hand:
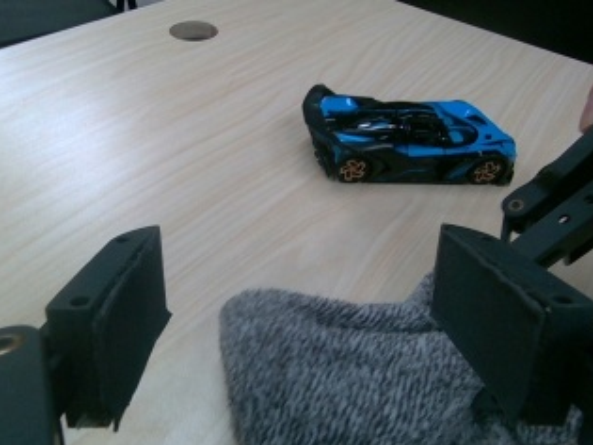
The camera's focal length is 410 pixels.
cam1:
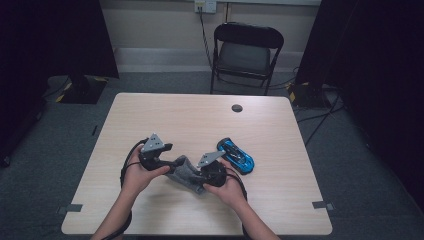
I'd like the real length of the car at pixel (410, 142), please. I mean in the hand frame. It measures roughly 134 mm.
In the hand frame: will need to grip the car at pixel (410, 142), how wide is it My estimate is 56 mm.
